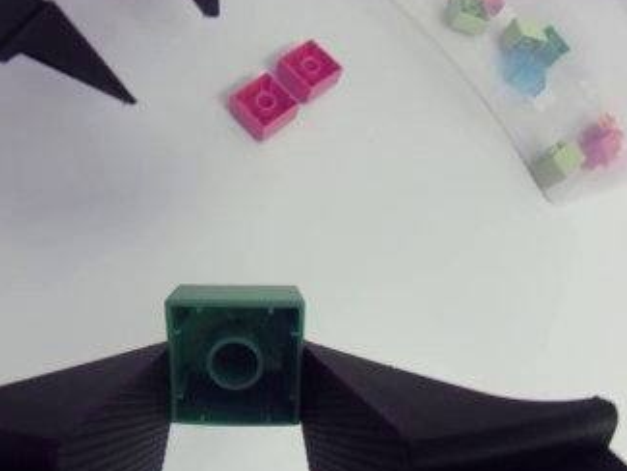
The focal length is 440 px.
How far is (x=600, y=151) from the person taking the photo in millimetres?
245

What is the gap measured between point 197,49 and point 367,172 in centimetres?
15.1

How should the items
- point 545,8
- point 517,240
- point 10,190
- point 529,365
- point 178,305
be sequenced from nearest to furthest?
point 178,305 < point 545,8 < point 10,190 < point 529,365 < point 517,240

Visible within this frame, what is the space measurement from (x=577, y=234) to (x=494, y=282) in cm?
10.3

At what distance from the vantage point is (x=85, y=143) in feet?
0.850

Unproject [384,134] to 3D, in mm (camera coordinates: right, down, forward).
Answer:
(51, -70, 301)

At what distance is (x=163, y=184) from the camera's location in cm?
26.3

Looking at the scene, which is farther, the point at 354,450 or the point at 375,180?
the point at 375,180

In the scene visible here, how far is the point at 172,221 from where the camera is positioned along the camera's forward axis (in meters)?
0.258

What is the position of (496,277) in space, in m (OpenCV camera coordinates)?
(0.131, 0.029, 0.292)

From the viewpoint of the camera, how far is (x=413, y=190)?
0.967ft

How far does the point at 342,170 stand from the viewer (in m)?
0.288

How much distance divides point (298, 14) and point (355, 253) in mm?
193

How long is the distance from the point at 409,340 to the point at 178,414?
20.0 centimetres

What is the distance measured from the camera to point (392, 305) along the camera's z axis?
272mm

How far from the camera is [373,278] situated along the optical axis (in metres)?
0.274

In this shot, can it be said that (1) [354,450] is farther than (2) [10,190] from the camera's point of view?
No

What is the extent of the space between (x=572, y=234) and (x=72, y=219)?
37.2 cm

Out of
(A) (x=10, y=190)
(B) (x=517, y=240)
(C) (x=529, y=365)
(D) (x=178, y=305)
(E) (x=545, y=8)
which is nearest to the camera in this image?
(D) (x=178, y=305)

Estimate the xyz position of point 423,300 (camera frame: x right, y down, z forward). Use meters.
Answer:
(0.072, 0.041, 0.277)

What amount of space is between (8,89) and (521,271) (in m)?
0.404

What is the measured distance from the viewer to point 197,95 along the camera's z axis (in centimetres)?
28.2
